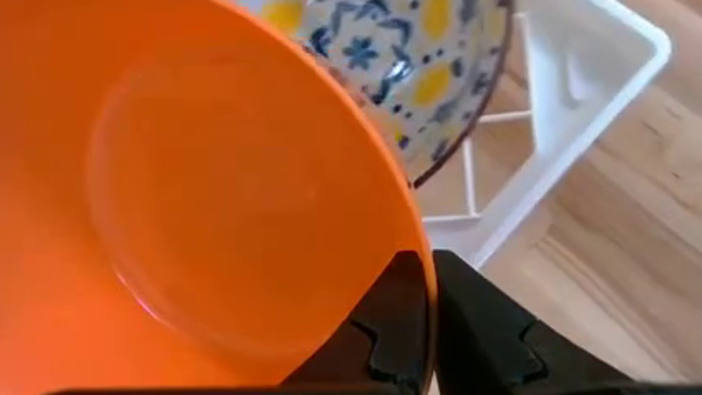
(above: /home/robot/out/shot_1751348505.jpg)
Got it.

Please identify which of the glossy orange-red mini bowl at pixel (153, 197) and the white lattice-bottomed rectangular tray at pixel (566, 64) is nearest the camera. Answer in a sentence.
Of the glossy orange-red mini bowl at pixel (153, 197) and the white lattice-bottomed rectangular tray at pixel (566, 64), nearest the camera position is the glossy orange-red mini bowl.
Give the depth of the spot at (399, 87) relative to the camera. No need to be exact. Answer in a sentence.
From where the picture was taken, the spot at (399, 87) is about 7 inches away.
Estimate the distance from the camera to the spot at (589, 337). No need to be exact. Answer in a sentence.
The camera sees the spot at (589, 337) at a depth of 12 inches.
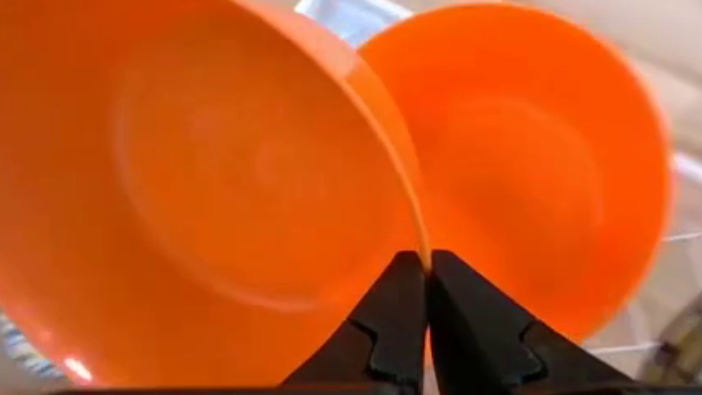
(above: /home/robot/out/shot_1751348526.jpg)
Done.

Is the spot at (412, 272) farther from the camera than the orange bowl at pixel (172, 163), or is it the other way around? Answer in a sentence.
Of the spot at (412, 272) and the orange bowl at pixel (172, 163), the more distant from the viewpoint is the orange bowl at pixel (172, 163).
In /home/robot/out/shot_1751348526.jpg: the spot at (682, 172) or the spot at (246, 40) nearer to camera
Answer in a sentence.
Of the spot at (682, 172) and the spot at (246, 40), the one in front from the camera's view is the spot at (246, 40).
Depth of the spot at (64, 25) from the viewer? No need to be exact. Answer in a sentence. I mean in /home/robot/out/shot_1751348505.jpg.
Seen from the camera, the spot at (64, 25) lies at a depth of 5 inches.
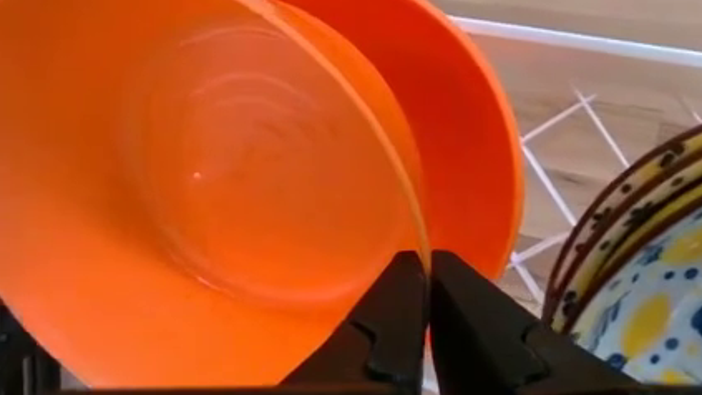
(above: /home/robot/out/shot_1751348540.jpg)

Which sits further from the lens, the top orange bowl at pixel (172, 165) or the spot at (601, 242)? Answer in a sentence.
Of the spot at (601, 242) and the top orange bowl at pixel (172, 165), the camera is farther from the top orange bowl at pixel (172, 165).
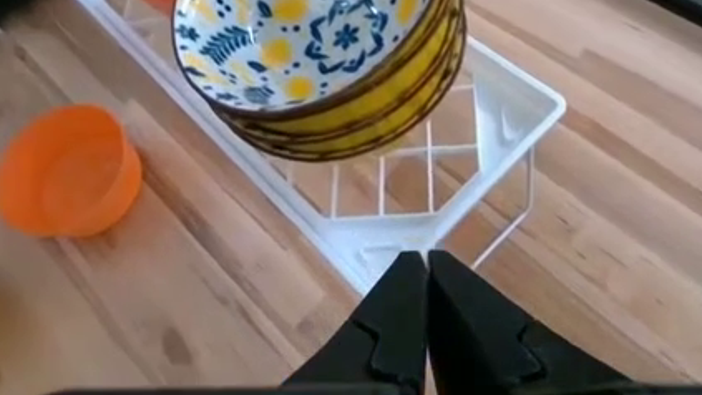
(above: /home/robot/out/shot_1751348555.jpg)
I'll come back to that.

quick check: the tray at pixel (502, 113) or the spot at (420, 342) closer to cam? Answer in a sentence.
Weighing the tray at pixel (502, 113) against the spot at (420, 342) for camera distance, the nearer is the spot at (420, 342).
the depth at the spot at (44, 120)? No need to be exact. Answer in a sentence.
The distance from the camera to the spot at (44, 120) is 19 inches.
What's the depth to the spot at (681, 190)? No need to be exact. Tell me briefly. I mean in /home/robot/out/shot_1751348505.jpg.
The depth of the spot at (681, 190) is 12 inches.
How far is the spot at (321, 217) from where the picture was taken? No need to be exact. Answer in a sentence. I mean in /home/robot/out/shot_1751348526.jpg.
The photo places the spot at (321, 217) at a depth of 6 inches.
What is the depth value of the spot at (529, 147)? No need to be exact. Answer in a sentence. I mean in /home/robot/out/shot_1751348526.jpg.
The range from the camera to the spot at (529, 147) is 7 inches.
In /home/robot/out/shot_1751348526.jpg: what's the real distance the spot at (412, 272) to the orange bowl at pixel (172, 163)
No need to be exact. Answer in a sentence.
The 3D distance between the spot at (412, 272) and the orange bowl at pixel (172, 163) comes to 4 inches.
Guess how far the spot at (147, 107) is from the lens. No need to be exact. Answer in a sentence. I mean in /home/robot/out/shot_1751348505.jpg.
From the lens, the spot at (147, 107) is about 6 inches away.
